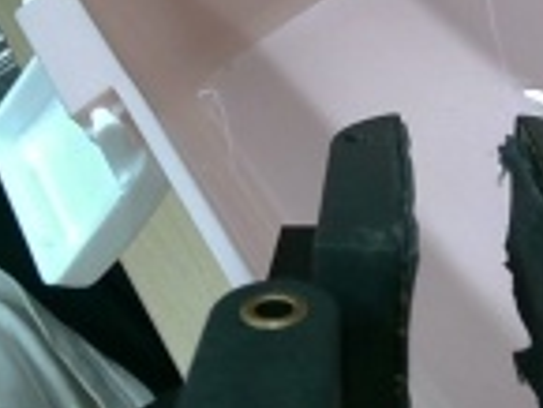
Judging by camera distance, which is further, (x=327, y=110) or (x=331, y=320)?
(x=327, y=110)

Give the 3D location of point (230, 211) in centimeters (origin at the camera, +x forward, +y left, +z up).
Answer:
(26.7, 1.2, -0.2)

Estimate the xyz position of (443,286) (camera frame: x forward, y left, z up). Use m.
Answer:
(0.233, -0.050, -0.024)

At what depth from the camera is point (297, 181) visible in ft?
0.873

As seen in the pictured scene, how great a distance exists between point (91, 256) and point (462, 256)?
0.399ft

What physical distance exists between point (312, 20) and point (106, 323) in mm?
143

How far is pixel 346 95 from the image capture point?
27.8 centimetres

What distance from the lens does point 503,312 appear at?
0.223 metres

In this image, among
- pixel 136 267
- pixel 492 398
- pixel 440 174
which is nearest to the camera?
pixel 492 398

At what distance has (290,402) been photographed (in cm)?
6.2

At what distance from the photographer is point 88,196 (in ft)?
0.496

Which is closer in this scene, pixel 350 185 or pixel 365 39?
pixel 350 185

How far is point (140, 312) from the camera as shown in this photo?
0.332 metres

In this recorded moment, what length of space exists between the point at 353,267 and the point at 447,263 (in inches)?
6.50

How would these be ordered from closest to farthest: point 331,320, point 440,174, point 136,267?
point 331,320, point 440,174, point 136,267

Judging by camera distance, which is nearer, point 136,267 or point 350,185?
point 350,185

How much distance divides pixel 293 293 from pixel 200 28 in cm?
22.4

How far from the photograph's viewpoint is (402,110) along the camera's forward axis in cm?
26.8

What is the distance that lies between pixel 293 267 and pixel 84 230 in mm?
70

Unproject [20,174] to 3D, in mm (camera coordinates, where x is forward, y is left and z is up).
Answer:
(167, 48, 6)

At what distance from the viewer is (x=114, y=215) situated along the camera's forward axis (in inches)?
5.77

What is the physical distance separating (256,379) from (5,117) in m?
0.125

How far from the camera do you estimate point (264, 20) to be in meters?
0.296
